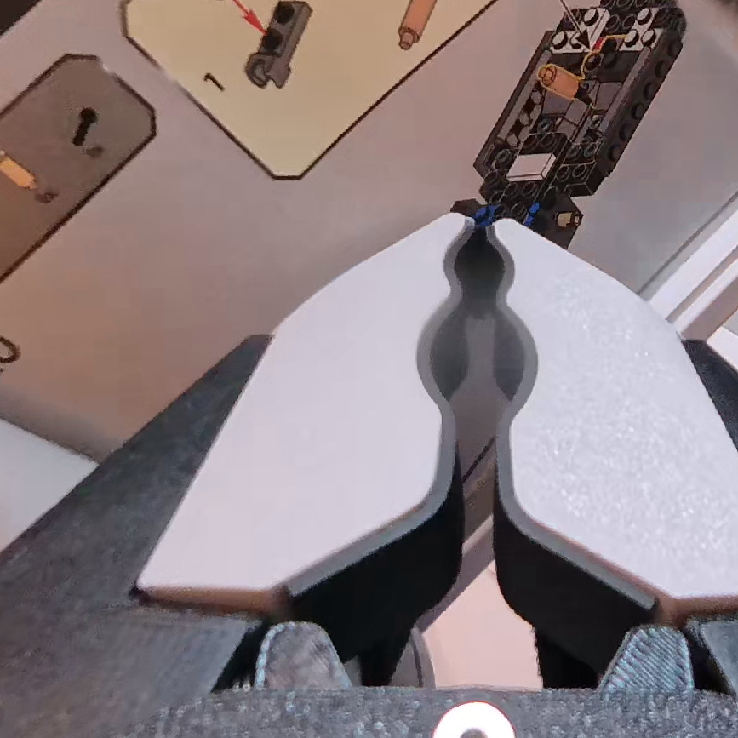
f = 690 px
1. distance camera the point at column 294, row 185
11.9cm.
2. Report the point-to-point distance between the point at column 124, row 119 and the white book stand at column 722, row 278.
13.0cm.
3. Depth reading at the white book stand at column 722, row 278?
15.2cm.
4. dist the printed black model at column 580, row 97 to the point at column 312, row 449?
9.2cm.
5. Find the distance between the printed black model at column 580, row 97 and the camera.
12.8cm.
